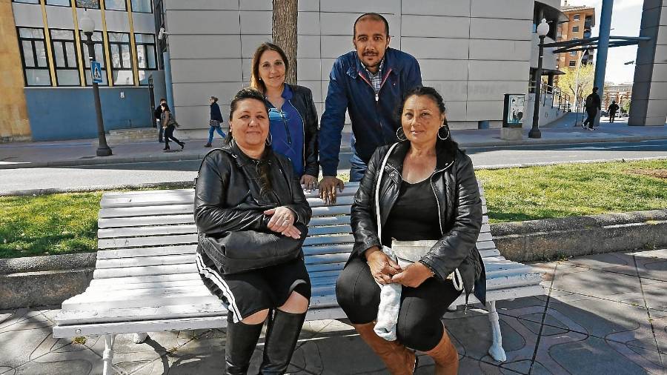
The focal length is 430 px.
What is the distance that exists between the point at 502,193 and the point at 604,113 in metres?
45.8

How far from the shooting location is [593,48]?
2416cm

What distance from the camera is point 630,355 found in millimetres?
2936

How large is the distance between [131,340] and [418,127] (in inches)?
101

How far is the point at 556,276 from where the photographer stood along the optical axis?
419 centimetres

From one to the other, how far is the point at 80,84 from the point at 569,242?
24037 millimetres

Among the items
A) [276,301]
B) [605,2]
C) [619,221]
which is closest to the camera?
[276,301]

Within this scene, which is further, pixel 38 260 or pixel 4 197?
pixel 4 197

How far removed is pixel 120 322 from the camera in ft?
8.29

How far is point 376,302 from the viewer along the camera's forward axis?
2.49 meters

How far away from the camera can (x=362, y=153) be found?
356 centimetres

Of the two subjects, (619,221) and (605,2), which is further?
(605,2)

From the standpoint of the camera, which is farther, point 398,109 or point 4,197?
point 4,197

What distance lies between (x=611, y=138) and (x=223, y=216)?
18.9 metres

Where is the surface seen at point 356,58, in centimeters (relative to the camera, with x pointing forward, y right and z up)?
(331, 18, 99)

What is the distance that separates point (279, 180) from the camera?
9.12 feet

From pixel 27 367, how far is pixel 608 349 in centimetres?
394

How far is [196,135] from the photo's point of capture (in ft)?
62.2

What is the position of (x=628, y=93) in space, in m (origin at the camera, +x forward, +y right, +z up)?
(77.50, 53.23, 16.90)

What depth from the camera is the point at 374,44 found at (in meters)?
3.13

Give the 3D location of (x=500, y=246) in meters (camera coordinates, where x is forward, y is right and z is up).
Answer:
(4.39, 1.71, -0.60)

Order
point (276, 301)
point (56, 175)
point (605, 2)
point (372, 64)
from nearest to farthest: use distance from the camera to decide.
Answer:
point (276, 301), point (372, 64), point (56, 175), point (605, 2)

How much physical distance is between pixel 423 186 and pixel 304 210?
2.52 ft
